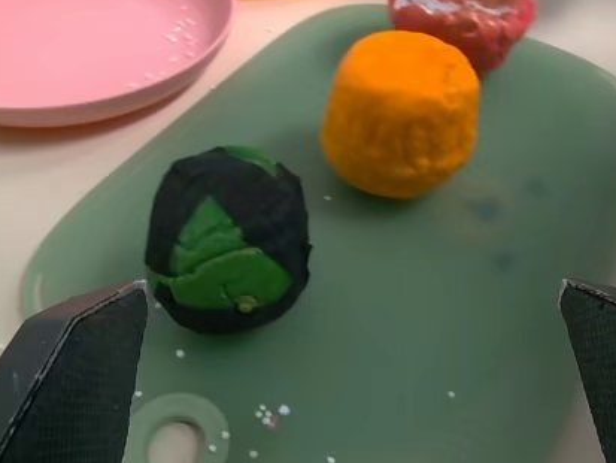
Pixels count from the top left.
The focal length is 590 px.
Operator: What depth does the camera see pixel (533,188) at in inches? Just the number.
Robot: 10.7
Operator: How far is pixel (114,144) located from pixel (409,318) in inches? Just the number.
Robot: 6.4
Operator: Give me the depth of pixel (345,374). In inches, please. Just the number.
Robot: 7.9
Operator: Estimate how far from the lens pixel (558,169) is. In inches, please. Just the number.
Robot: 11.1
